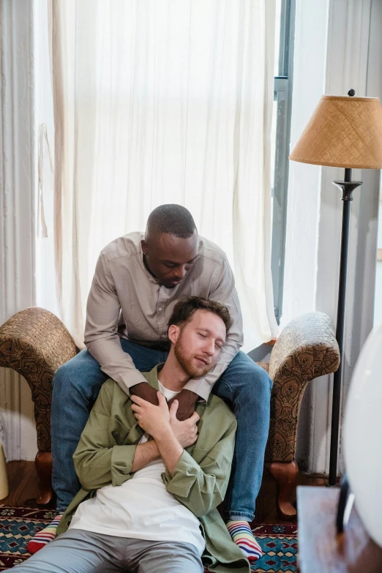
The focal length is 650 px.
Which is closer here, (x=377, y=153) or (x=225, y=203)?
(x=377, y=153)

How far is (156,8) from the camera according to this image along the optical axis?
108 inches

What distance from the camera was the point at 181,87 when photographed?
2.79 m

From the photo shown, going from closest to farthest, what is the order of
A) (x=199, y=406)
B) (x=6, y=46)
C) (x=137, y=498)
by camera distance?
(x=137, y=498) → (x=199, y=406) → (x=6, y=46)

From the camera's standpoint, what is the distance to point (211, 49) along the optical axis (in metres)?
2.76

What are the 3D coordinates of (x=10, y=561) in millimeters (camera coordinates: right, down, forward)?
(-602, 918, 2170)

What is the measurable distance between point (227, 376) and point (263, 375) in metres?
0.13

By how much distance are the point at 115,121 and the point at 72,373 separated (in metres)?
1.15

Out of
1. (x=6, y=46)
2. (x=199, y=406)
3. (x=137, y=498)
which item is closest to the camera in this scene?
(x=137, y=498)

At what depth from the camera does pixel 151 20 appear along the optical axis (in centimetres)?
275

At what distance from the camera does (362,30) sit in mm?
2646

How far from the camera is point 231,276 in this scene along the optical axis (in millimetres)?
2475

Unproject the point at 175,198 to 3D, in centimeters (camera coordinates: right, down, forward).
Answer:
(-7, -39, 287)

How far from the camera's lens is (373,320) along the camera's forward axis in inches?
113

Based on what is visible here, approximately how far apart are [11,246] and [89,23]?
1.01 metres

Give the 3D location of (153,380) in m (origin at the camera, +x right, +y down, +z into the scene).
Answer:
(-0.13, 0.31, 2.18)

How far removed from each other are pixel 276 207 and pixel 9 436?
1645 mm

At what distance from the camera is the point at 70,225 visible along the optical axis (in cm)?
292

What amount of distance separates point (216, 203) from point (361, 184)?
70cm

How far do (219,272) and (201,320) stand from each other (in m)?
0.39

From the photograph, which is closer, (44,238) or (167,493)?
(167,493)

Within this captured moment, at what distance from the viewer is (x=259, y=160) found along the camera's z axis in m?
2.82
